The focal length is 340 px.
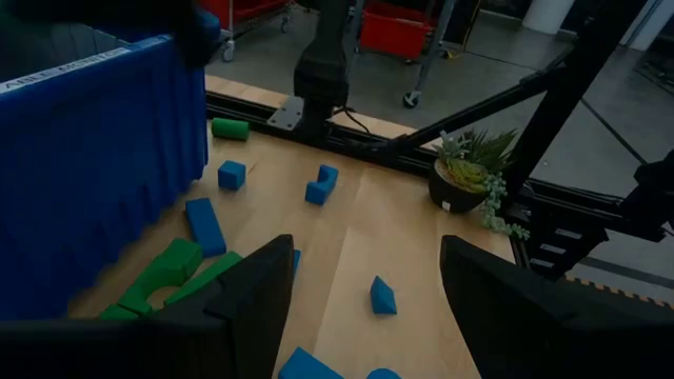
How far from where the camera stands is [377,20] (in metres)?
2.308

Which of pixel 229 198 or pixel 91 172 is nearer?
pixel 91 172

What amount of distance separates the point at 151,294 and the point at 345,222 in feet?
0.839

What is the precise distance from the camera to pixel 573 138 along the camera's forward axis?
2831 millimetres

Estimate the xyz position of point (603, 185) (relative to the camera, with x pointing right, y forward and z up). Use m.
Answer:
(1.791, 2.283, 0.046)

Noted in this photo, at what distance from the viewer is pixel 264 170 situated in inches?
21.63

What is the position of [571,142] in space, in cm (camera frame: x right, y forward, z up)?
(189.6, 276.3, 40.9)

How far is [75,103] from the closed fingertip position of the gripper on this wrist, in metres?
0.240

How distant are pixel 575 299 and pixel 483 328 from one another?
23mm

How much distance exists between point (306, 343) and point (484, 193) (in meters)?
0.341

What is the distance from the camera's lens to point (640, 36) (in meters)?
4.917

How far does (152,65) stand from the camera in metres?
0.288

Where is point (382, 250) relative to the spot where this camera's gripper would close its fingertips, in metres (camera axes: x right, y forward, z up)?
(0.049, 0.353, -0.059)

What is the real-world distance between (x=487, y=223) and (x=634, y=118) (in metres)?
4.086

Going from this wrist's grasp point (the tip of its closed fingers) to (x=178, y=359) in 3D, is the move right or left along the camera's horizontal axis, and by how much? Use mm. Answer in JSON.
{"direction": "left", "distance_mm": 31}

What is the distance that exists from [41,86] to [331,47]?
0.408m

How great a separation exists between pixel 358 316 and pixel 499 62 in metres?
4.635

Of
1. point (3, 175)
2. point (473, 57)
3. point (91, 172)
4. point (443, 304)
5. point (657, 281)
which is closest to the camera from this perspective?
point (3, 175)

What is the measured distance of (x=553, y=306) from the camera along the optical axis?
6.3cm

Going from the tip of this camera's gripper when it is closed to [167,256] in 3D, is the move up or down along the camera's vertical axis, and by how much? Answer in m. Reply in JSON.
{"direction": "down", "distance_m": 0.047}

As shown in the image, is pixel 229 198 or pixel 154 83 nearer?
pixel 154 83

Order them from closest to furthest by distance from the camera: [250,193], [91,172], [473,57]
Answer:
1. [91,172]
2. [250,193]
3. [473,57]

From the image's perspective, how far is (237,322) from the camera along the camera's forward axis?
61mm

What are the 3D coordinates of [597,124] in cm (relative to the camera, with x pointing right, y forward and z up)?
(245.7, 320.9, 64.6)

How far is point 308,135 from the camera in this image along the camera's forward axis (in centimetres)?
61.6

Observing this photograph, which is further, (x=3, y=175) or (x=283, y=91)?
(x=283, y=91)

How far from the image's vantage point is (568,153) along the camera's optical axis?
8.485ft
